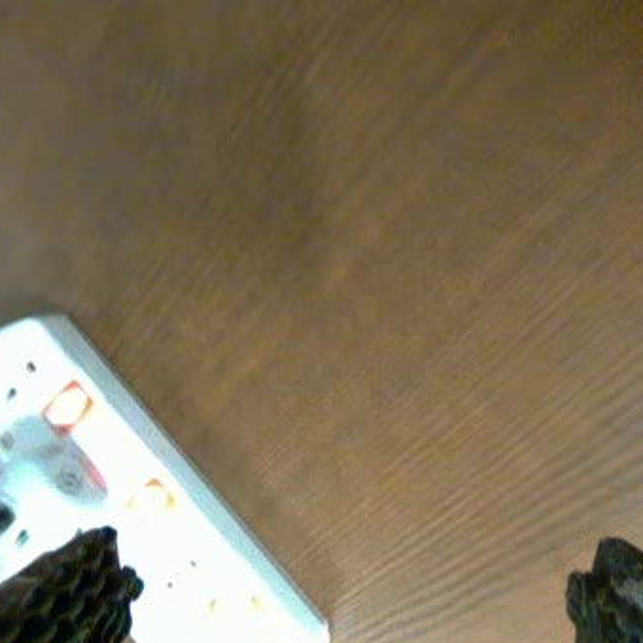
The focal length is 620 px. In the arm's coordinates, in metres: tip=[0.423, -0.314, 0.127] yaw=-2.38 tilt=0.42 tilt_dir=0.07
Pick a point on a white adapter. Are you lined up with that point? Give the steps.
White adapter: pixel (93, 466)
Spot straight below the gripper: (484, 376)
Error right in the image ≈ -0.155 m
Error up in the image ≈ -0.045 m
Image right, in the arm's axes = (cos(yaw), sin(yaw)) = (cos(-2.38), sin(-2.38)) = (-0.724, -0.690)
Image up, in the arm's axes = (-sin(yaw), cos(yaw)) = (0.690, -0.724)
Move = error right × image right + error up × image up = -0.155 × (-0.724, -0.690) + (-0.045) × (0.690, -0.724) = (0.081, 0.140) m
Goal = tip + move = (0.423, -0.314) + (0.081, 0.140) = (0.504, -0.174) m
Distance to move = √(0.081² + 0.140²) = 0.162 m
Lined up (within 0.02 m)? 0.162 ≥ 0.02, so no
